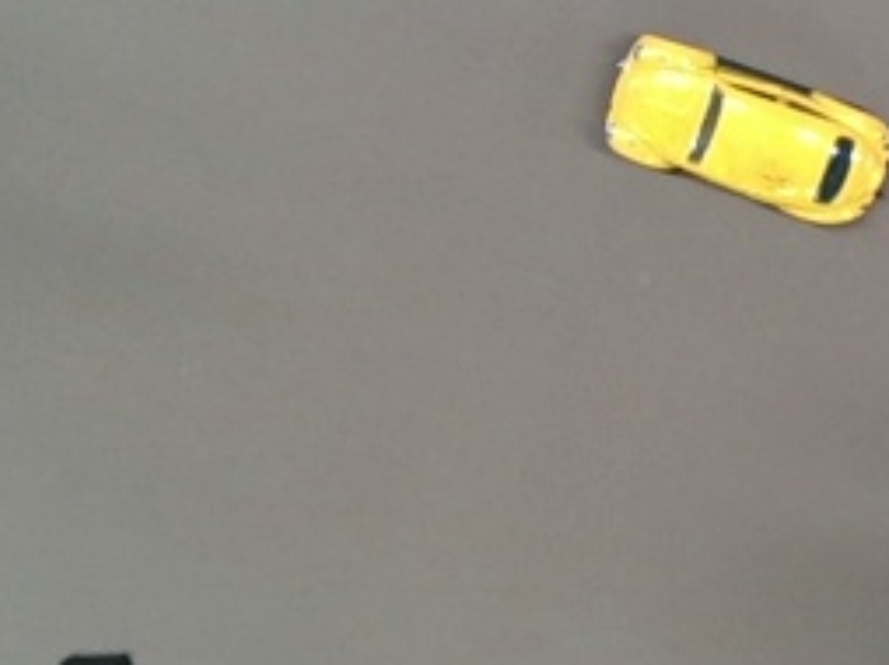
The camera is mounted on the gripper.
Estimate how far from the lens the yellow beetle car is.
49.5 cm.
Width of the yellow beetle car please.
4.4 cm.
Longest side of the yellow beetle car — how long?
10.6 cm.
